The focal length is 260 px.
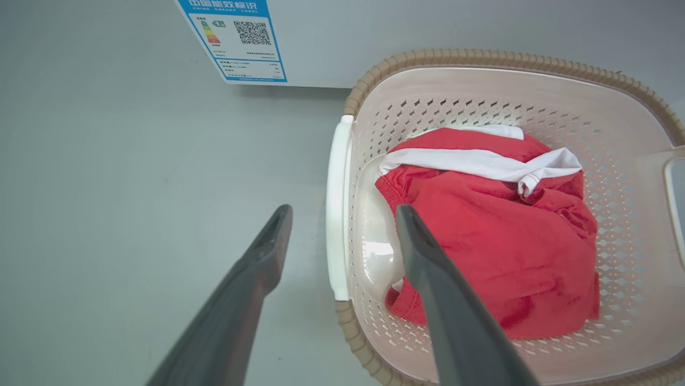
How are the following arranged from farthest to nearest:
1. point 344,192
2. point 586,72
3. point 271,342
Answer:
1. point 271,342
2. point 586,72
3. point 344,192

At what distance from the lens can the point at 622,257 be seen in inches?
9.05

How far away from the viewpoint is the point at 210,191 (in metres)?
0.29

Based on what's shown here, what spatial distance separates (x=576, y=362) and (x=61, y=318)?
1.515 feet

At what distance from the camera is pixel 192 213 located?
0.28m

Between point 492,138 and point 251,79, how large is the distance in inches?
9.78

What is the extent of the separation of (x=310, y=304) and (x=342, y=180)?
178 millimetres

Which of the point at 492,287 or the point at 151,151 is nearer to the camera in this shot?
the point at 492,287

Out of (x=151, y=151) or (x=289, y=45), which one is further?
(x=151, y=151)

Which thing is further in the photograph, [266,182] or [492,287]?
[266,182]

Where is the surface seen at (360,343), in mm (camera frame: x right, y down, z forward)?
(10, 78, 147)

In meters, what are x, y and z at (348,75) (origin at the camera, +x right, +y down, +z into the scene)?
(0.006, -0.132, 0.268)

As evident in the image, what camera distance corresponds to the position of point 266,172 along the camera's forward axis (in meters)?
0.30

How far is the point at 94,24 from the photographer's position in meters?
0.32

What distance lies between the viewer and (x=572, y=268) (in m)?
0.22

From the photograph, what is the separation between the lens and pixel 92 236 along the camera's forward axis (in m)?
0.27

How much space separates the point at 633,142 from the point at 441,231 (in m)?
0.19

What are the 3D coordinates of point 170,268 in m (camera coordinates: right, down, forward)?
(-0.178, 0.065, 0.268)

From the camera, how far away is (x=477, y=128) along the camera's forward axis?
25.3cm

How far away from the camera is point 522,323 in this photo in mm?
218

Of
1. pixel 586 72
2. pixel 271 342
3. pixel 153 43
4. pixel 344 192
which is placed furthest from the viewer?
pixel 153 43

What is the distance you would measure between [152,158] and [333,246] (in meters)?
0.27

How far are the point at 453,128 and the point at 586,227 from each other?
15.3 cm
